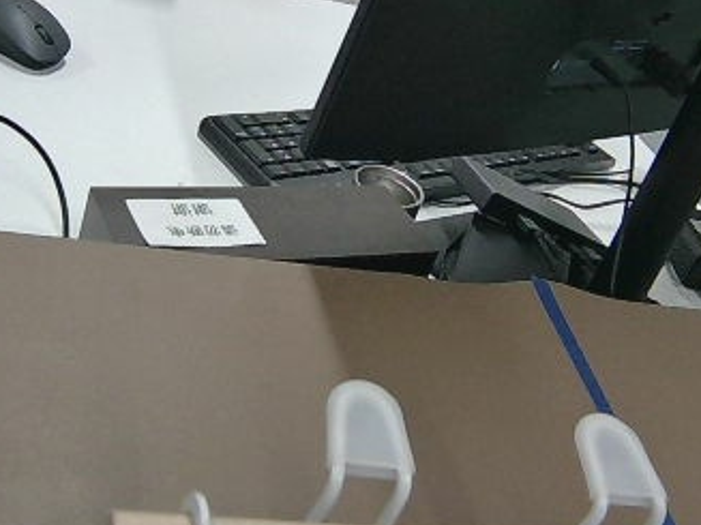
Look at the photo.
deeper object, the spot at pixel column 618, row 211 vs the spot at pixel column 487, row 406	The spot at pixel column 618, row 211.
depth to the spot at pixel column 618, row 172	40 inches.
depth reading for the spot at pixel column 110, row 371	17 inches.
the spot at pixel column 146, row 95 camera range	34 inches.
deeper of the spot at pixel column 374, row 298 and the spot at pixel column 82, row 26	The spot at pixel column 82, row 26.
